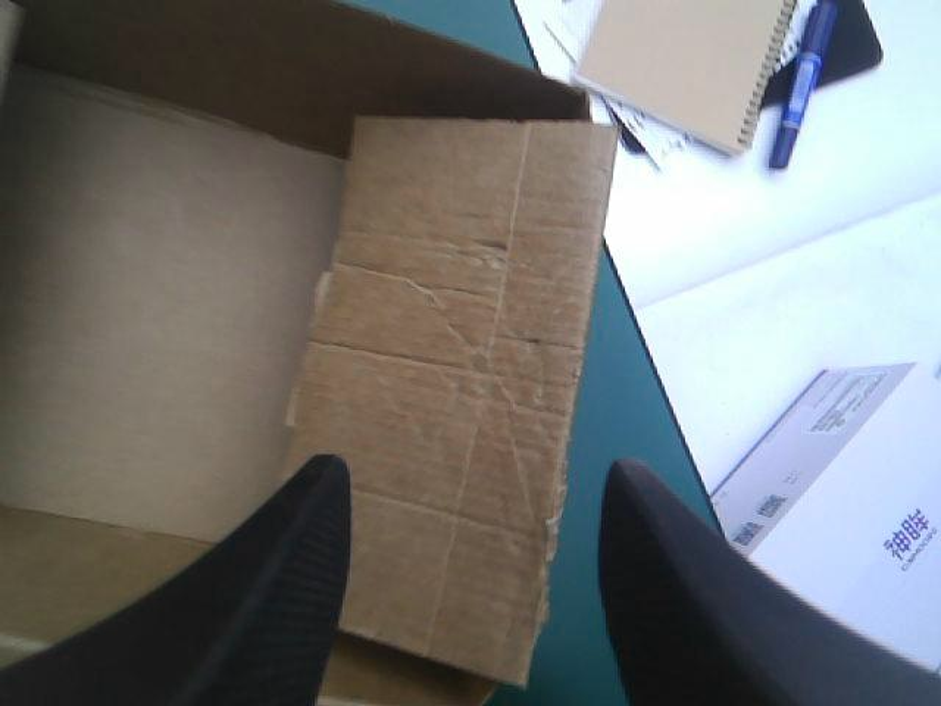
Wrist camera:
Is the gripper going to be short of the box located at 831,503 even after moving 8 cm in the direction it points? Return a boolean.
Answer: true
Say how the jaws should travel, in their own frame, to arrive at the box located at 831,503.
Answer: 18 cm right / 14 cm down / 20 cm forward
